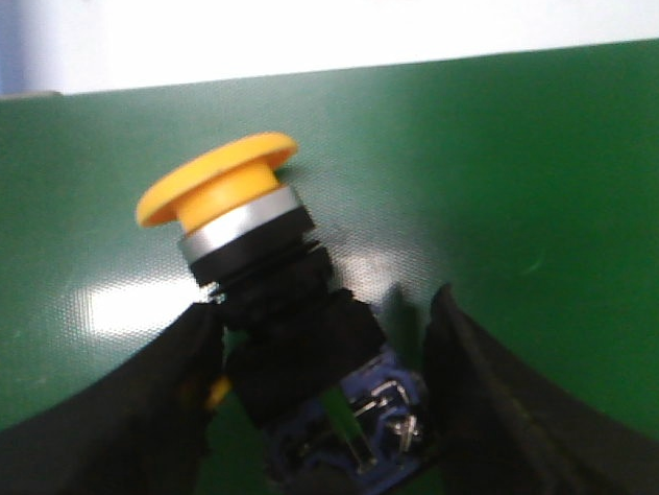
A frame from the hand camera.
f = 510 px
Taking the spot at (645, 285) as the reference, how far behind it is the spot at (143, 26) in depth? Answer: 2.6 inches
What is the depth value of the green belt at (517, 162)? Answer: 6.1 inches
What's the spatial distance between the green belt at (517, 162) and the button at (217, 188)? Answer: 3.7 inches
